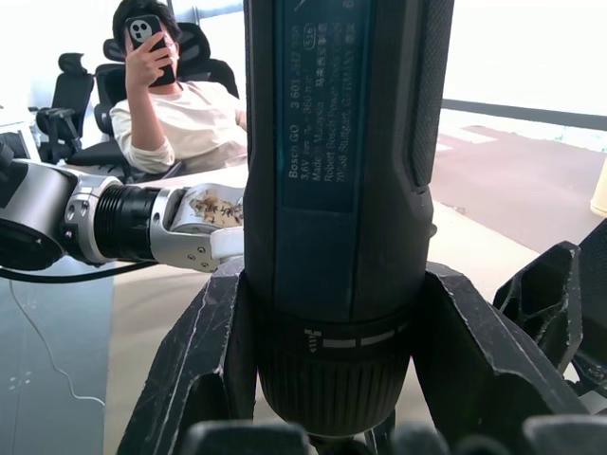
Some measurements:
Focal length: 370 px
The depth at the spot at pixel (338, 394) is 7.8 centimetres.
The distance from the camera to the spot at pixel (440, 302) comes out to 7.2 centimetres.
Seen from the camera, the spot at pixel (444, 297) lies at a depth of 7.1 centimetres.
Going straight from the spot at pixel (264, 190) to the spot at pixel (338, 394) covers 4.5 centimetres.
